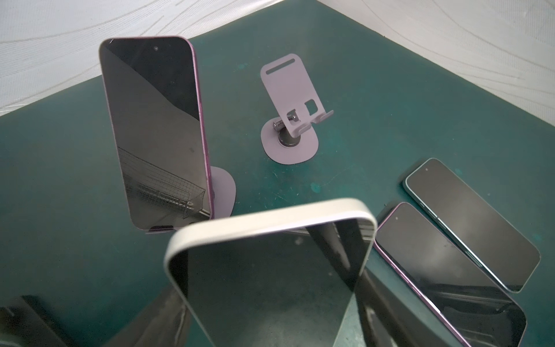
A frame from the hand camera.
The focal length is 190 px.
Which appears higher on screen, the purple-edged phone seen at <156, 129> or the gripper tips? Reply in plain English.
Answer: The purple-edged phone seen at <156, 129> is higher in the photo.
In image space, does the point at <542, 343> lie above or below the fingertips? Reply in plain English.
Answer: In the image, the point at <542, 343> is below the fingertips.
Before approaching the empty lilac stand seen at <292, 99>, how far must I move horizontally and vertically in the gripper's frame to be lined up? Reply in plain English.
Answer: To line the gripper up with the empty lilac stand seen at <292, 99> in its own frame, it should move 2.5cm right and 5.3cm up.
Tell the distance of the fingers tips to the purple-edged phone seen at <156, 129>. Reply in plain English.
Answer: The distance from the fingertips to the purple-edged phone seen at <156, 129> is 13.8cm.
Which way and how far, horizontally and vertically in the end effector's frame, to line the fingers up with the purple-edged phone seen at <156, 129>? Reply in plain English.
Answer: To line the gripper up with the purple-edged phone seen at <156, 129> in its own frame, it should move 9.3cm left and 4.3cm up.
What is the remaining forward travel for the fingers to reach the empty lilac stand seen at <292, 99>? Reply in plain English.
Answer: Along the gripper's pointing direction, the empty lilac stand seen at <292, 99> lies ahead of the fingertips by 17.0cm.
